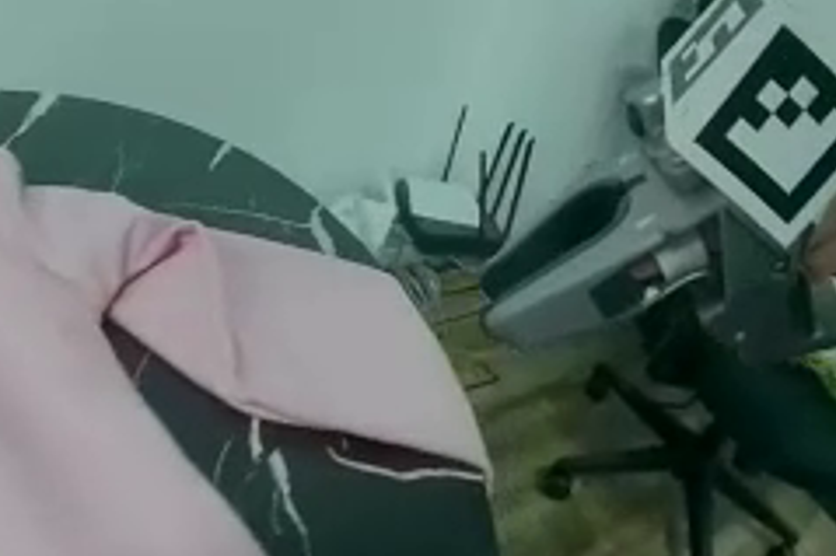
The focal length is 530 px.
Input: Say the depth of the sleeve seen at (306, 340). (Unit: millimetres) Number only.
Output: 237
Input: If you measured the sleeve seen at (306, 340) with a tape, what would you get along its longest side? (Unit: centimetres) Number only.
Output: 19.9
